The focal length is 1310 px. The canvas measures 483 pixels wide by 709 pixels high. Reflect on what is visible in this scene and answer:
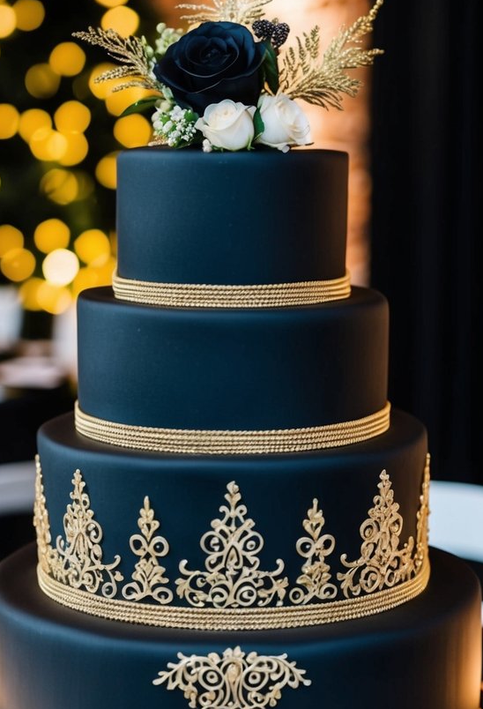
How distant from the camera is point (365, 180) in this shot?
17.2 feet

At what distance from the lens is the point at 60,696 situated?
1.76 metres

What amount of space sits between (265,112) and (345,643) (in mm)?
718

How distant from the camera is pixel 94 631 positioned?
1.73 m

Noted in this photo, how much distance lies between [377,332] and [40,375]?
3.52 m

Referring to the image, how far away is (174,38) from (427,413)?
2.78m

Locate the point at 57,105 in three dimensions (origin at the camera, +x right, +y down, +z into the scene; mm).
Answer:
(-952, -1289, 6842)

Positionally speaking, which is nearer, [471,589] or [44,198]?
[471,589]

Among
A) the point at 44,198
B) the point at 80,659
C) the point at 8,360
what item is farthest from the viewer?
the point at 44,198

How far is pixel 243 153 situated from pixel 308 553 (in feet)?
1.79

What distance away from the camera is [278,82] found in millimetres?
1875

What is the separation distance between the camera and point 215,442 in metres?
1.77

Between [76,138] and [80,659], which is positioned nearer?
[80,659]

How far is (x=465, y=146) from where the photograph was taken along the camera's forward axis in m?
4.42

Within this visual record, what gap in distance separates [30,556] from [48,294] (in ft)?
15.9

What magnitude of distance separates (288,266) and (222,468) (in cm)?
30

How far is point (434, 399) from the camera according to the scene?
4.53 meters

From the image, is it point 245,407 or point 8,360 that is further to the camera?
point 8,360

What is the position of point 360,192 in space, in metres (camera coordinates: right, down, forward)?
(0.48, -0.64, 5.26)

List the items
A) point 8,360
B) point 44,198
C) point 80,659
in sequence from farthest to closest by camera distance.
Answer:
1. point 44,198
2. point 8,360
3. point 80,659

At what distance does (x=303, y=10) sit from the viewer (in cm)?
550

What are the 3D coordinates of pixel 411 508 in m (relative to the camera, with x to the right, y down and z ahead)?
(0.24, 0.22, 1.89)

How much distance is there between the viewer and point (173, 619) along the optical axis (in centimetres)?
175
